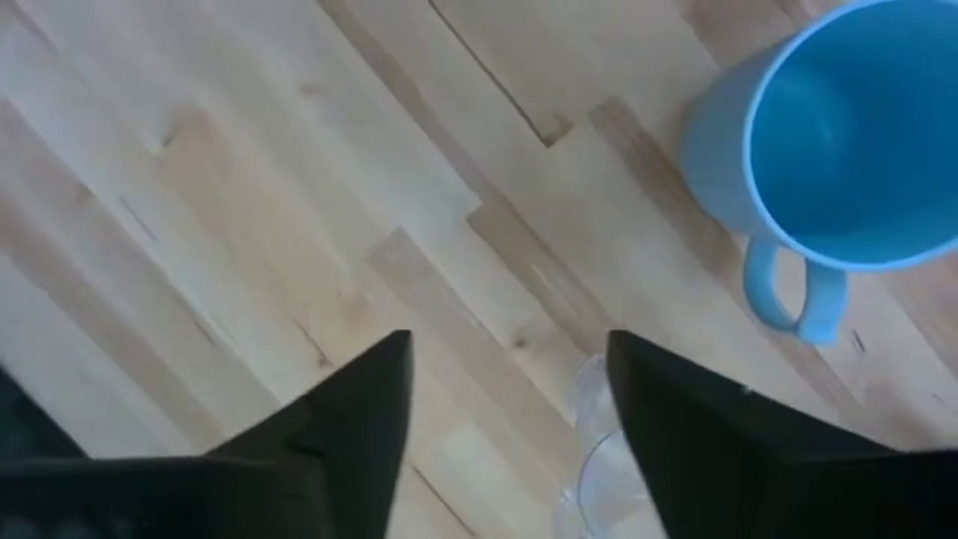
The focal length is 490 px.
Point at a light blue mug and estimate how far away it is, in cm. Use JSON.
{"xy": [819, 142], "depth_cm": 23.1}
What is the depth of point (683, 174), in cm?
24.1
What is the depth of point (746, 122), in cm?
15.6
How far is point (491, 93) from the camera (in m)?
0.250
